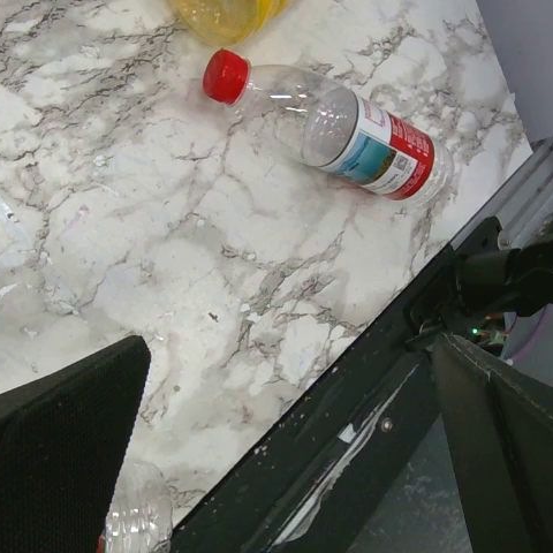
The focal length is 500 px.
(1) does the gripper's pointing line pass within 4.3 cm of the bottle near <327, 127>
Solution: No.
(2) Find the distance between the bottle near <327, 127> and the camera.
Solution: 36.7 cm.
